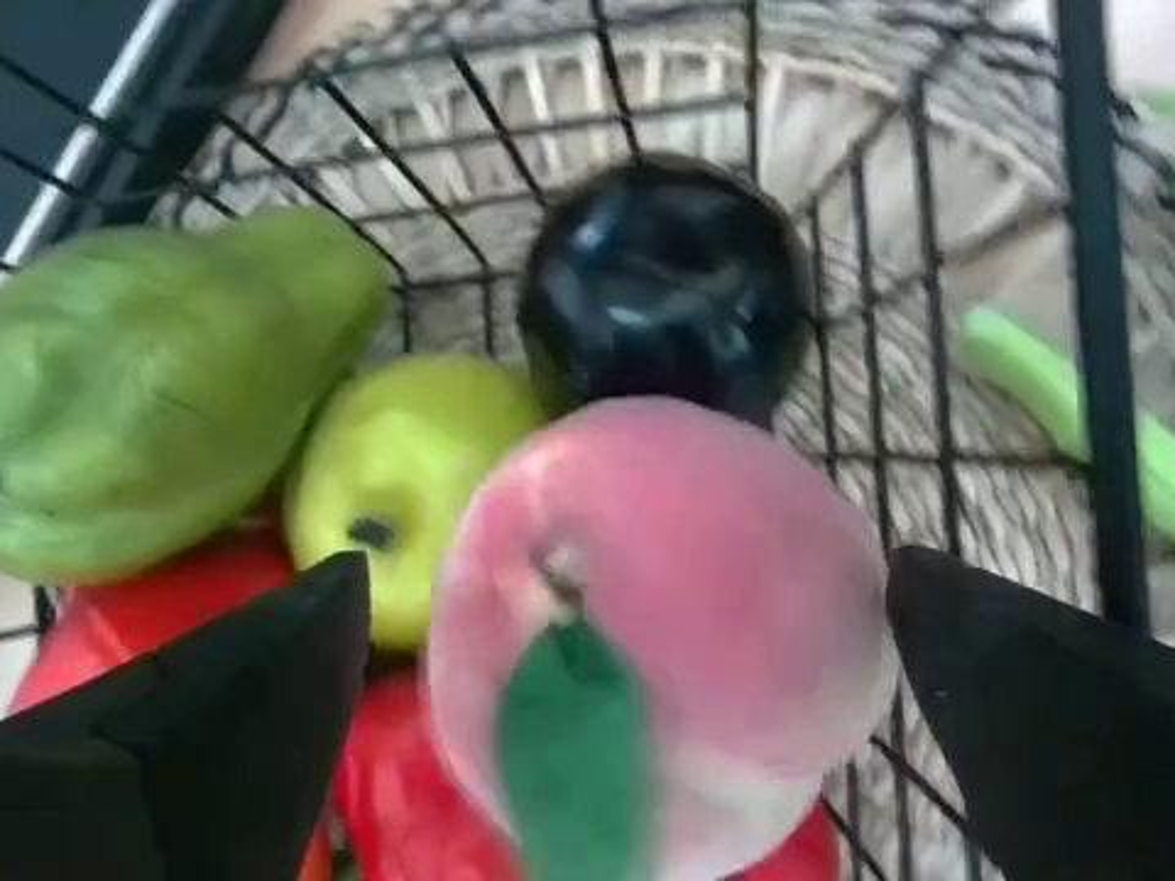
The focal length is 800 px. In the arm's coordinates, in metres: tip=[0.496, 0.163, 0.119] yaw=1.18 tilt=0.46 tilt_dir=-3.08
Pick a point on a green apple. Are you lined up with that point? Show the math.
Green apple: pixel (387, 490)
Going straight down, the gripper lands at: (629, 586)
Gap right in the picture ≈ -0.053 m
Gap up in the picture ≈ 0.014 m
Picture right, in the arm's axes = (cos(yaw), sin(yaw)) = (cos(1.18), sin(1.18)) = (0.381, 0.925)
Picture up, in the arm's axes = (-sin(yaw), cos(yaw)) = (-0.925, 0.381)
Move = gap right · picture right + gap up · picture up = -0.053 · (0.381, 0.925) + 0.014 · (-0.925, 0.381) = (-0.033, -0.044) m
Target = tip + move = (0.496, 0.163) + (-0.033, -0.044) = (0.463, 0.119) m
Distance to move = √((-0.033)² + (-0.044)²) = 0.055 m
Lined up (within 0.02 m)? 0.055 ≥ 0.02, so no
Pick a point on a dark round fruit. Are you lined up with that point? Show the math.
Dark round fruit: pixel (659, 280)
Going straight down, the gripper lands at: (629, 586)
Gap right in the picture ≈ 0.002 m
Gap up in the picture ≈ 0.054 m
Picture right, in the arm's axes = (cos(yaw), sin(yaw)) = (cos(1.18), sin(1.18)) = (0.381, 0.925)
Picture up, in the arm's axes = (-sin(yaw), cos(yaw)) = (-0.925, 0.381)
Move = gap right · picture right + gap up · picture up = 0.002 · (0.381, 0.925) + 0.054 · (-0.925, 0.381) = (-0.049, 0.022) m
Target = tip + move = (0.496, 0.163) + (-0.049, 0.022) = (0.447, 0.185) m
Distance to move = √((-0.049)² + 0.022²) = 0.054 m
Lined up (within 0.02 m)? 0.054 ≥ 0.02, so no
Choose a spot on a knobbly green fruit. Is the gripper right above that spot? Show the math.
Knobbly green fruit: pixel (133, 368)
Going straight down, the gripper lands at: (629, 586)
Gap right in the picture ≈ -0.088 m
Gap up in the picture ≈ 0.035 m
Picture right, in the arm's axes = (cos(yaw), sin(yaw)) = (cos(1.18), sin(1.18)) = (0.381, 0.925)
Picture up, in the arm's axes = (-sin(yaw), cos(yaw)) = (-0.925, 0.381)
Move = gap right · picture right + gap up · picture up = -0.088 · (0.381, 0.925) + 0.035 · (-0.925, 0.381) = (-0.066, -0.068) m
Target = tip + move = (0.496, 0.163) + (-0.066, -0.068) = (0.430, 0.095) m
Distance to move = √((-0.066)² + (-0.068)²) = 0.095 m
Lined up (within 0.02 m)? 0.095 ≥ 0.02, so no
